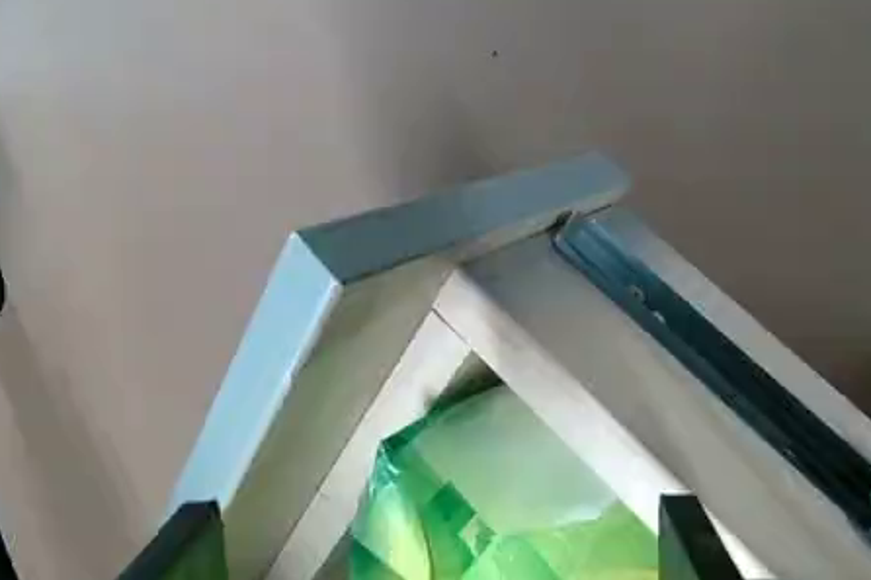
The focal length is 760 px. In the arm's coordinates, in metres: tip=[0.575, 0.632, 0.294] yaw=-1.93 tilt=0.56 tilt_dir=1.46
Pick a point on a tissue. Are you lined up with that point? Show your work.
Tissue: pixel (489, 549)
Spot straight below the gripper: (550, 415)
Gap right in the picture ~ -0.004 m
Gap up in the picture ~ -0.025 m
Picture right, in the arm's axes = (cos(yaw), sin(yaw)) = (cos(-1.93), sin(-1.93)) = (-0.352, -0.936)
Picture up, in the arm's axes = (-sin(yaw), cos(yaw)) = (0.936, -0.352)
Move = gap right * picture right + gap up * picture up = -0.004 * (-0.352, -0.936) + (-0.025) * (0.936, -0.352) = (-0.022, 0.013) m
New position = tip + move = (0.575, 0.632) + (-0.022, 0.013) = (0.553, 0.645) m
Distance to move = sqrt((-0.022)**2 + 0.013**2) = 0.026 m
Lined up (within 0.02 m)? 0.026 >= 0.02, so no
